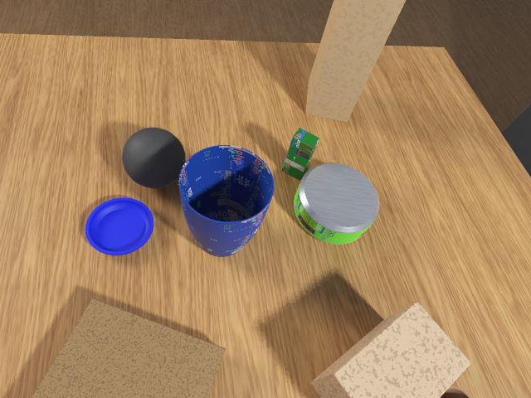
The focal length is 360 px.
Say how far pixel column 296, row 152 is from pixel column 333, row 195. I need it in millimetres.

59

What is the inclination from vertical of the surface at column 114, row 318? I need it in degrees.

90

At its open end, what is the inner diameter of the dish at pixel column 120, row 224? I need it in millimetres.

54

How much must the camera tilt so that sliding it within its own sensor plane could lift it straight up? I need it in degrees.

57

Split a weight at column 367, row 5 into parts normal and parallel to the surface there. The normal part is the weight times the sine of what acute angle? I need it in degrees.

0

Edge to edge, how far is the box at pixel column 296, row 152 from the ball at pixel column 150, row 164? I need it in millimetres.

106

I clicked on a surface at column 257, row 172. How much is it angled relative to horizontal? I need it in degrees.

88

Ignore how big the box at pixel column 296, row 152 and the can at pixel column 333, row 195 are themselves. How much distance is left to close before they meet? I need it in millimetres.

6

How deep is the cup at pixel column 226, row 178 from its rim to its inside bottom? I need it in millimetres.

86

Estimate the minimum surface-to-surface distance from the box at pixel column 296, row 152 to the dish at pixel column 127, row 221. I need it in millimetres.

150

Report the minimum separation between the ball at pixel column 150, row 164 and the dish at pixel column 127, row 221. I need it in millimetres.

15

